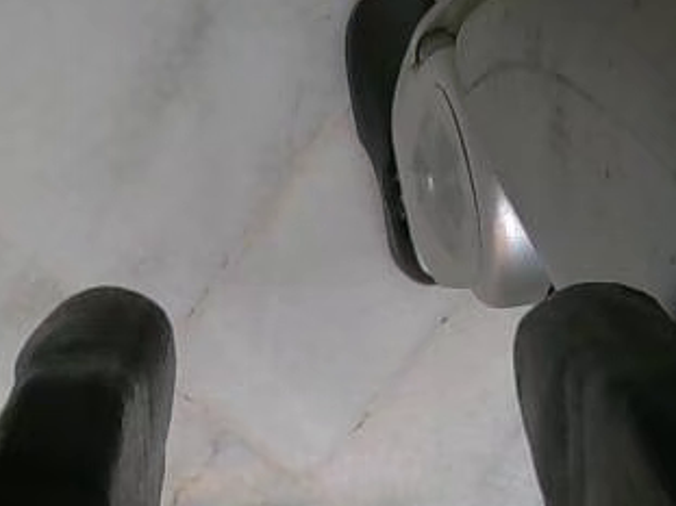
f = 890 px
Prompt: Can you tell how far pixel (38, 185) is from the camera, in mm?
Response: That's 599 millimetres.

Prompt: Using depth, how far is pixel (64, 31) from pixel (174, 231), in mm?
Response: Just about 150 millimetres.

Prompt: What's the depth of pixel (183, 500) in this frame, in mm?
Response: It's 658 millimetres away.

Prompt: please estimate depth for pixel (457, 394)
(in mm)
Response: It's 636 millimetres away.

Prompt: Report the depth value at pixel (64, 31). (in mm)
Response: Roughly 572 millimetres.

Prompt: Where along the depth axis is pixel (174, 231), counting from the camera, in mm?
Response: Depth: 607 millimetres.

